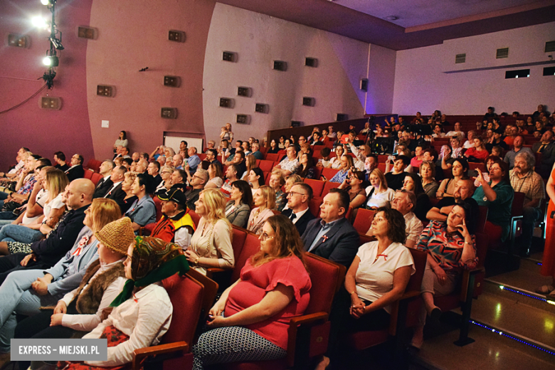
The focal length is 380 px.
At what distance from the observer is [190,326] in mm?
1432

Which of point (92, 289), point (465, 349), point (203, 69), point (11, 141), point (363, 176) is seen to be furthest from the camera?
point (203, 69)

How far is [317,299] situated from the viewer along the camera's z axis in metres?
1.69

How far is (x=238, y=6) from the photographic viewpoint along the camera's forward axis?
29.5ft

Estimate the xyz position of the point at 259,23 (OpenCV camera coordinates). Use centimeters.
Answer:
(-45, -396, 932)

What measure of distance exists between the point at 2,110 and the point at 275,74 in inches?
233

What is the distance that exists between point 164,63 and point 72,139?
8.18 feet

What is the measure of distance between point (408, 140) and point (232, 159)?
125 inches

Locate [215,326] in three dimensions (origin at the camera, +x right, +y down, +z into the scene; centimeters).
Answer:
(-28, 63, 169)

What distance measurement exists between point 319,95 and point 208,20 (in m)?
3.61

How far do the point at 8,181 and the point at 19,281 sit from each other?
4640 mm

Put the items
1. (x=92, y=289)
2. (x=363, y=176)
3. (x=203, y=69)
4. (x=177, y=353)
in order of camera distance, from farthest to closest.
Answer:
(x=203, y=69) > (x=363, y=176) > (x=92, y=289) > (x=177, y=353)

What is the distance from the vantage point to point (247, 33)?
9.20 meters

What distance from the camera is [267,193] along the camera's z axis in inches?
111

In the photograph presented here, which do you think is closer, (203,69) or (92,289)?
(92,289)

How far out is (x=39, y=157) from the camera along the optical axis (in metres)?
5.27

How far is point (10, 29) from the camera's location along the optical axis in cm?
705

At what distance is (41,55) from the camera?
7.29 metres

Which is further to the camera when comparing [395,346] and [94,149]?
[94,149]

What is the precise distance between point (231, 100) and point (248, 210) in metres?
6.72

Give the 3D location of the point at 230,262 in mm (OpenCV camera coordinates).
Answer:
(-278, 458, 2232)

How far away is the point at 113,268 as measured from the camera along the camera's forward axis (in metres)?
1.65

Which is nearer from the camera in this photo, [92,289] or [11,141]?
[92,289]
